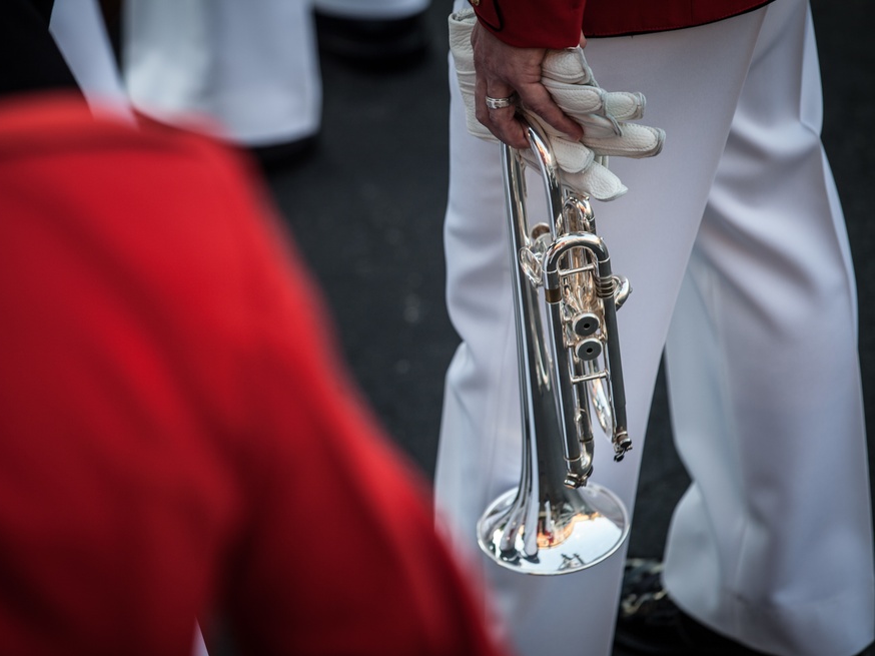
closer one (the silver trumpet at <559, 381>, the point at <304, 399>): the point at <304, 399>
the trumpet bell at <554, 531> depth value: 5 ft
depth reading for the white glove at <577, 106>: 4 ft
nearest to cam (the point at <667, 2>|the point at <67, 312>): the point at <67, 312>
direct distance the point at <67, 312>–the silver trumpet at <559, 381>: 2 ft
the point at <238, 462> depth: 3 ft
